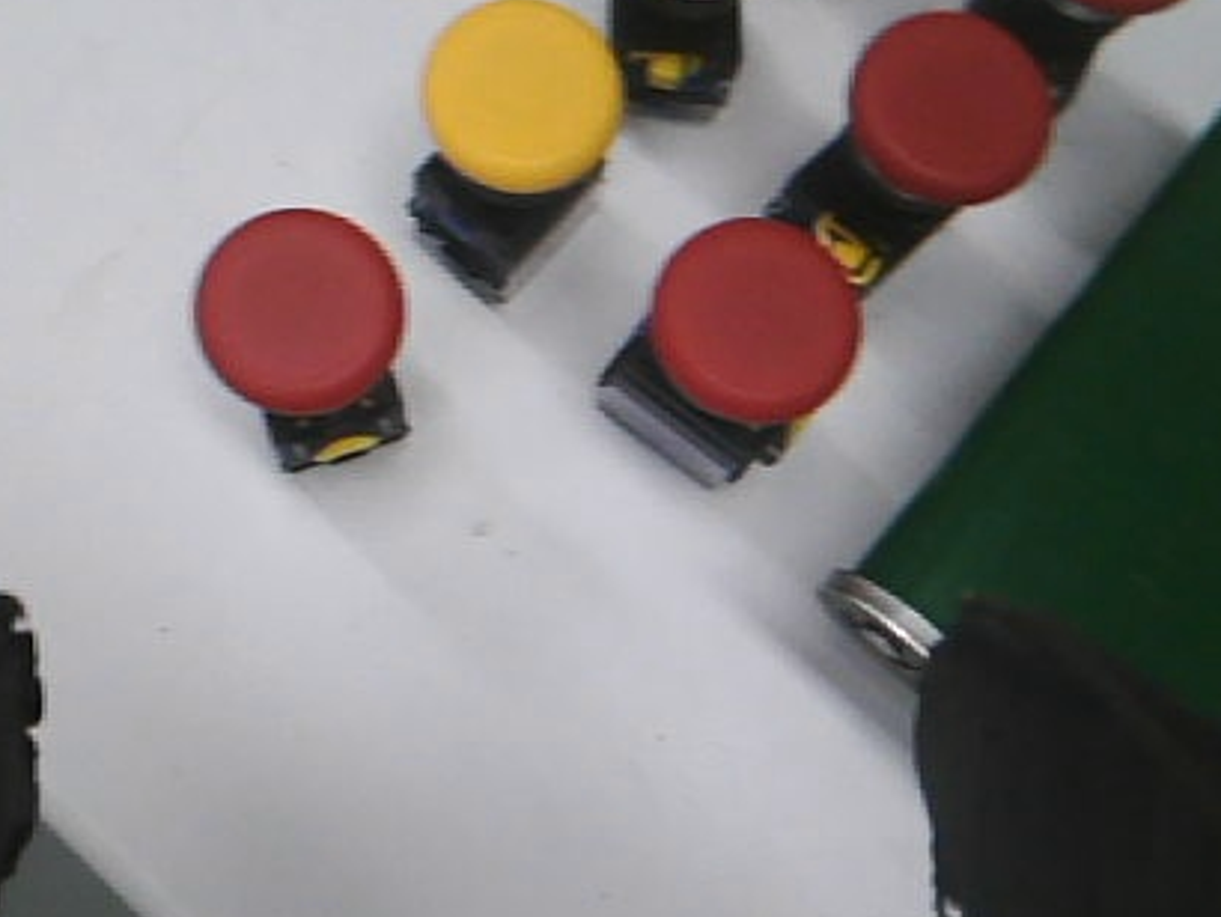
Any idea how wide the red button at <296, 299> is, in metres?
0.038 metres

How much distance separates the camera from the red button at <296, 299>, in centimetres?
26.0 centimetres

